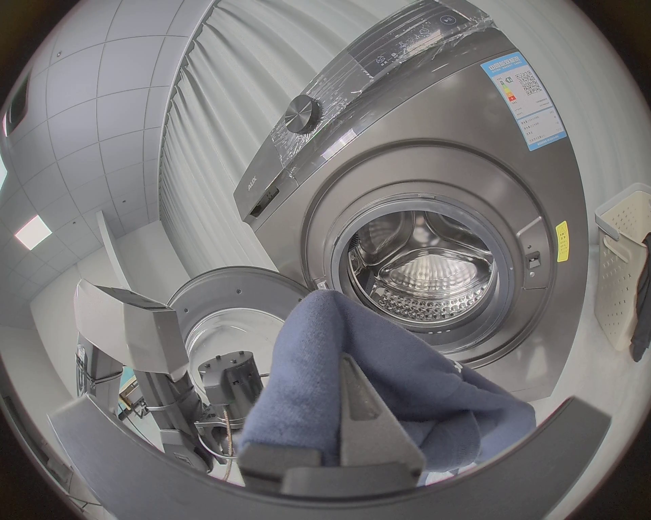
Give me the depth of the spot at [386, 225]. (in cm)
54.0cm.
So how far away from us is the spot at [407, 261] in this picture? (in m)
0.562m.
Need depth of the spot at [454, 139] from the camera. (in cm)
14.7cm.
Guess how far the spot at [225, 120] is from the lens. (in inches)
35.5in.
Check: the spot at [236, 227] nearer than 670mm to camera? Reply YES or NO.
NO.
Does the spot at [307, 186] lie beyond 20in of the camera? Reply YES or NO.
NO.
